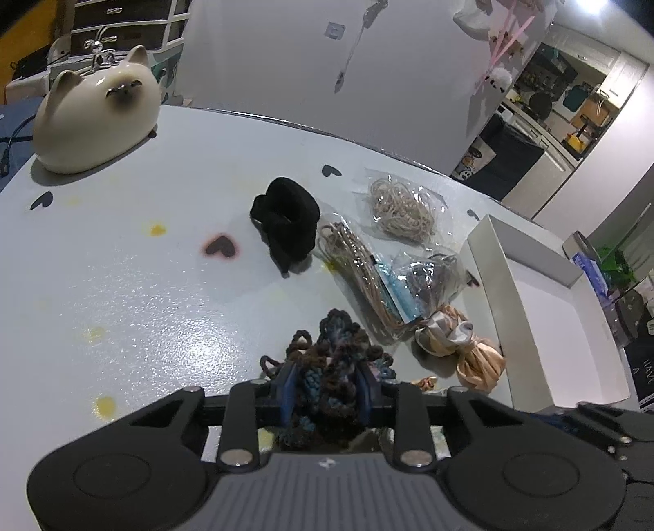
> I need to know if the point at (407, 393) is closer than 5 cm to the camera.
no
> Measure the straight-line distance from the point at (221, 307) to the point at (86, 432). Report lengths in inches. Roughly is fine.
Around 5 in, point to point.
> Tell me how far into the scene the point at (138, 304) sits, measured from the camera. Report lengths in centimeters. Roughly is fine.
About 19 cm from the camera.
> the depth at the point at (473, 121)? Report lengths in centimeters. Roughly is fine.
Roughly 93 cm.
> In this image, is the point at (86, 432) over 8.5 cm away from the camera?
yes
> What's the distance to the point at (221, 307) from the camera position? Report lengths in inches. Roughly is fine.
The depth is 9 in.
